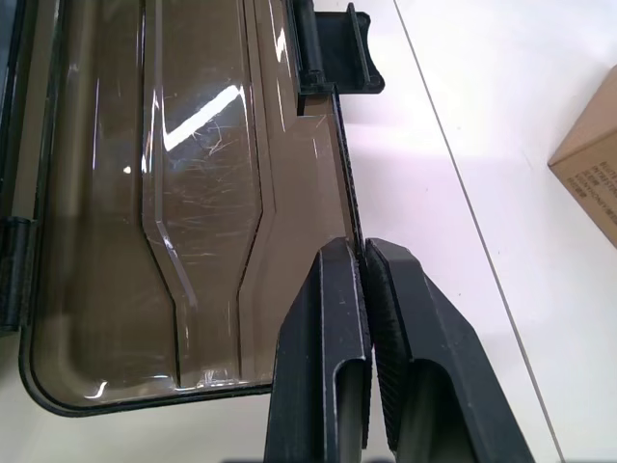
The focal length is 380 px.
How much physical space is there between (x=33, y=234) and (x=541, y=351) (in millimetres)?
245

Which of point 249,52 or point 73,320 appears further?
point 249,52

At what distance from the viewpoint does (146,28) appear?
0.141 metres

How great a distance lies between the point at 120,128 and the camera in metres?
0.128

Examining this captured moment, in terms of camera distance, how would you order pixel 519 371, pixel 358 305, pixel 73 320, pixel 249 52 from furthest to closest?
1. pixel 519 371
2. pixel 249 52
3. pixel 73 320
4. pixel 358 305

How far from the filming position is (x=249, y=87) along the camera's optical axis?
136 mm

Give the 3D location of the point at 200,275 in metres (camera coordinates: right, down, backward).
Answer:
(-0.032, 0.014, -0.116)

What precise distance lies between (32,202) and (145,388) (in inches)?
2.49

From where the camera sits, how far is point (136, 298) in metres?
0.113

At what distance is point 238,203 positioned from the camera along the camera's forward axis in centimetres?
12.4

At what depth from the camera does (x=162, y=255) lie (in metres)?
0.117

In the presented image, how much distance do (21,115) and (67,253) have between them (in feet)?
0.147

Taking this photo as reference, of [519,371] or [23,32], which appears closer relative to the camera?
[23,32]

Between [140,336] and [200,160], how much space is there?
0.192 ft

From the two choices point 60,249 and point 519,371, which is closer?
point 60,249

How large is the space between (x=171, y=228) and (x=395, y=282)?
0.078m

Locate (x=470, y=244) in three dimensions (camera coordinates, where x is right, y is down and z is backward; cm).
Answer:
(9.8, 0.8, -22.3)

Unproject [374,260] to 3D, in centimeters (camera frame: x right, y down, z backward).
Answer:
(1.5, 0.6, -8.0)

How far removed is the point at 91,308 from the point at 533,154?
0.987 feet

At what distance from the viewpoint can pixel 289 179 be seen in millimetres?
120

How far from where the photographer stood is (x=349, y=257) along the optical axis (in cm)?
8.2

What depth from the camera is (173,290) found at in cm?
11.5

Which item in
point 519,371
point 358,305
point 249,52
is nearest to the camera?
point 358,305
